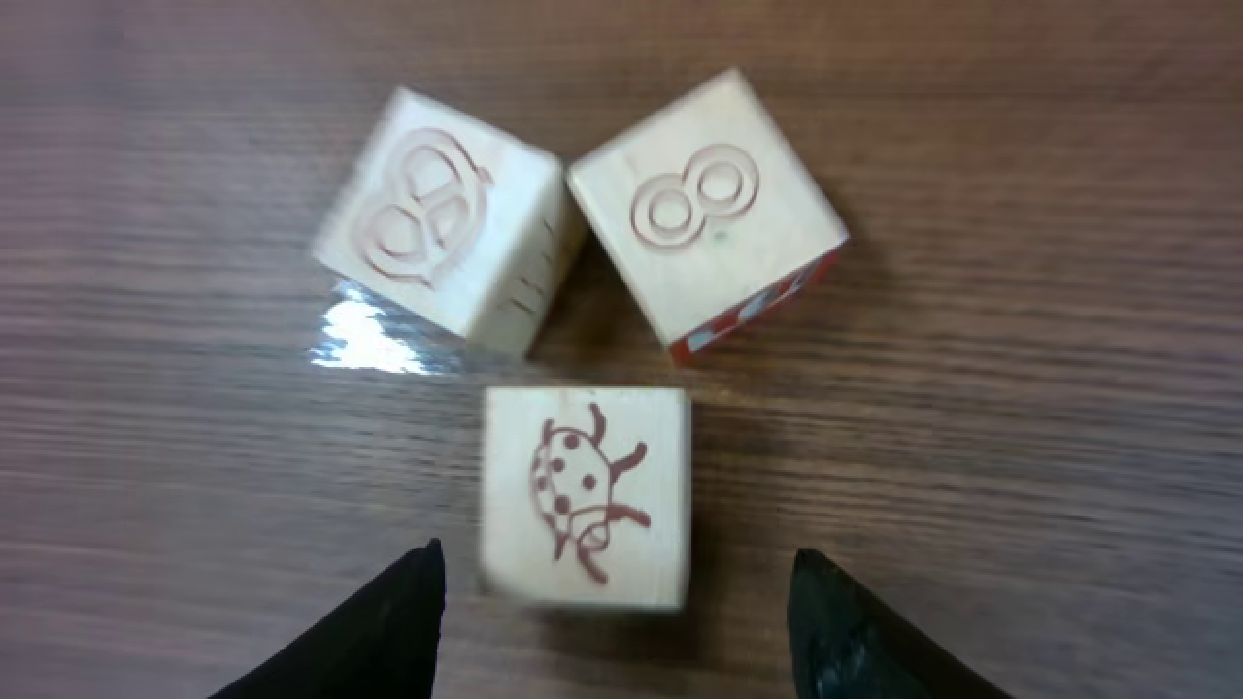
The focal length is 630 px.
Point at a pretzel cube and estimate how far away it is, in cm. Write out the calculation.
Pixel: (455, 226)
Endpoints: (413, 311), (503, 132)
Size in the image = sqrt((503 - 413)**2 + (311 - 132)**2) = 200 px
Real size ~ 3.0 cm
Distance from the camera = focal length * real size / size in the image = 630 * 3.0 / 200 = 9.4 cm
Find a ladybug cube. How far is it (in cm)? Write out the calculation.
Pixel: (585, 544)
Endpoints: (586, 389), (586, 602)
Size in the image = 602 - 389 = 213 px
Real size ~ 2.9 cm
Distance from the camera = focal length * real size / size in the image = 630 * 2.9 / 213 = 8.6 cm
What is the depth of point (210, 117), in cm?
13.8
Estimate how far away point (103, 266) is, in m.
0.137
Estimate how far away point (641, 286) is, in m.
0.090
